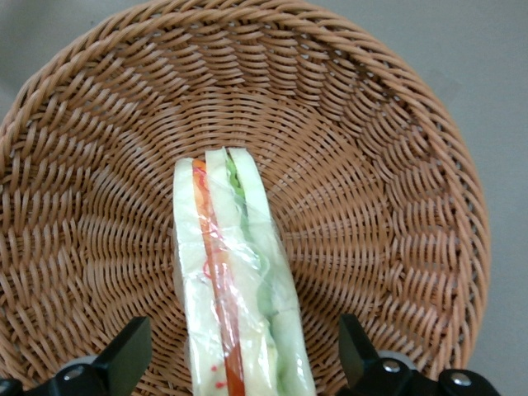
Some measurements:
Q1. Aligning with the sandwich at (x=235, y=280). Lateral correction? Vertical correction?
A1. left: 0.1 cm, up: 2.4 cm

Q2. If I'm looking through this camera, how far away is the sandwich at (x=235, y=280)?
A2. 13.6 cm

